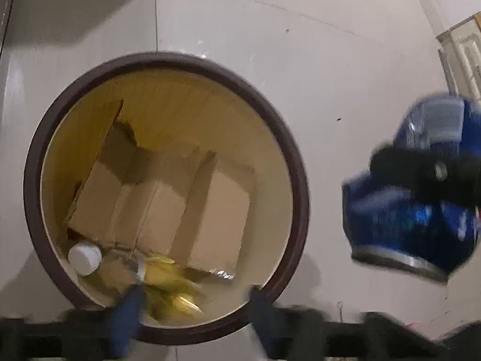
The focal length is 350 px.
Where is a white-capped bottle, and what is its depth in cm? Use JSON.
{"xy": [85, 259], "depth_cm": 31.8}
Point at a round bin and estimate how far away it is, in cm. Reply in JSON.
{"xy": [299, 170], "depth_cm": 31.9}
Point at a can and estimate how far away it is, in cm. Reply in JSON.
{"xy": [382, 216], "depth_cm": 13.2}
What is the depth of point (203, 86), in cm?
31.6
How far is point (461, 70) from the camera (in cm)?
96.7
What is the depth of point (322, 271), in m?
0.632
